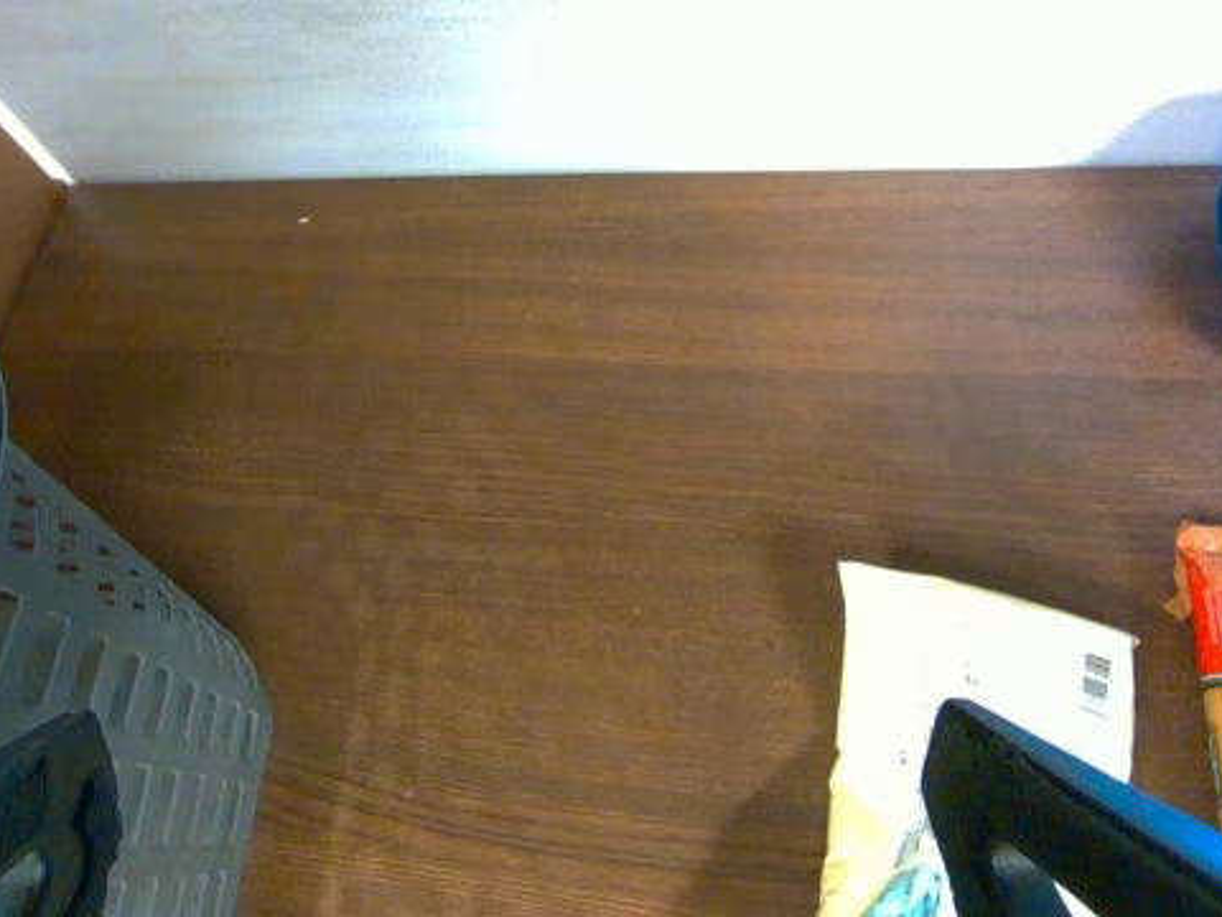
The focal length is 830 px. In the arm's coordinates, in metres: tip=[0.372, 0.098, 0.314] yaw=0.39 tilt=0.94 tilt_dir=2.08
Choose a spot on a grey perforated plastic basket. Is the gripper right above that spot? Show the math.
Grey perforated plastic basket: at (8, 622)
Going straight down, the gripper lands at: (639, 850)
Offset right in the picture ≈ -0.157 m
Offset up in the picture ≈ 0.048 m
Picture right, in the arm's axes = (cos(yaw), sin(yaw)) = (cos(0.39), sin(0.39)) = (0.925, 0.380)
Picture up, in the arm's axes = (-sin(yaw), cos(yaw)) = (-0.380, 0.925)
Move = offset right × picture right + offset up × picture up = -0.157 × (0.925, 0.380) + 0.048 × (-0.380, 0.925) = (-0.163, -0.015) m
Target = tip + move = (0.372, 0.098) + (-0.163, -0.015) = (0.209, 0.083) m
Length of the move = √((-0.163)² + (-0.015)²) = 0.164 m
Lined up (within 0.02 m)? 0.164 ≥ 0.02, so no
